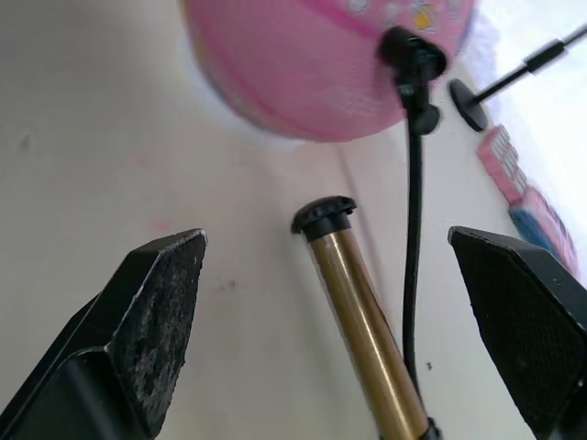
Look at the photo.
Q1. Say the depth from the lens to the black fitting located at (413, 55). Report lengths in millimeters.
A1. roughly 172 mm

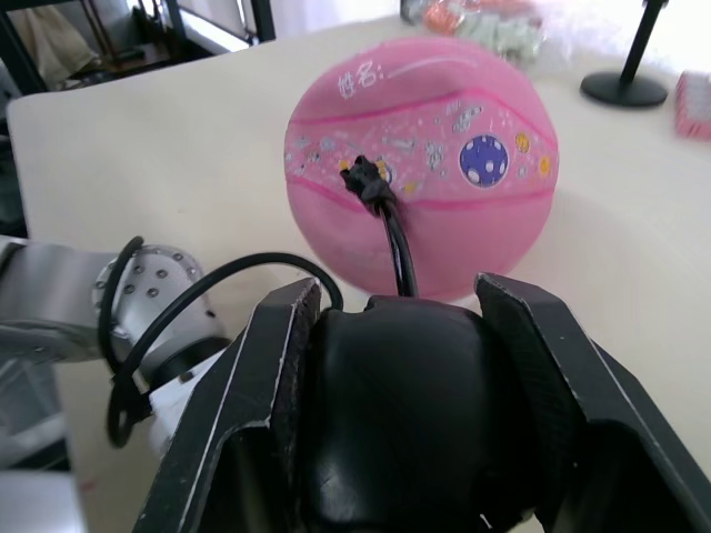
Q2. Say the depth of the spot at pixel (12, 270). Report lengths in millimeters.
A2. roughly 219 mm

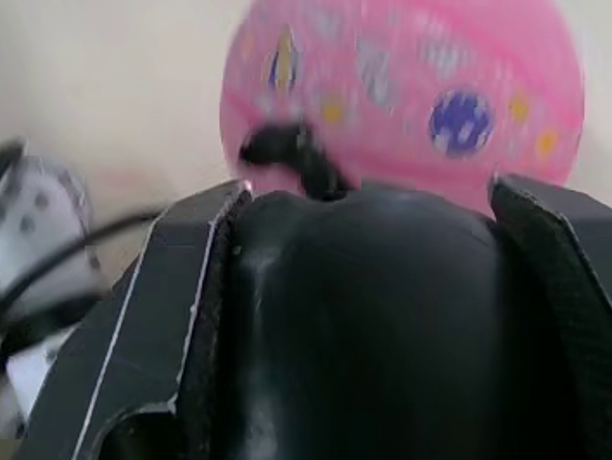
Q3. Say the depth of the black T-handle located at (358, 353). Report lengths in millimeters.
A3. roughly 68 mm

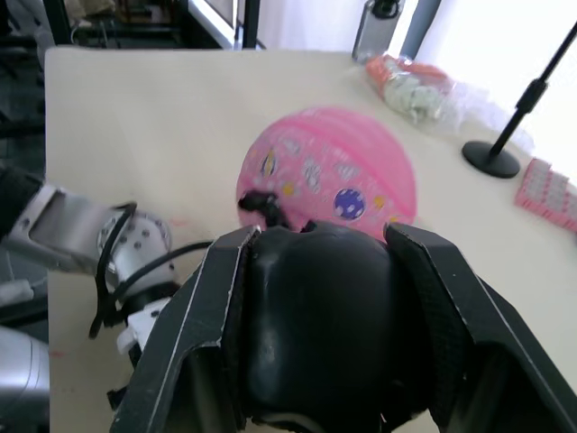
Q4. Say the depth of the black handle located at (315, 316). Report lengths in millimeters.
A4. roughly 68 mm

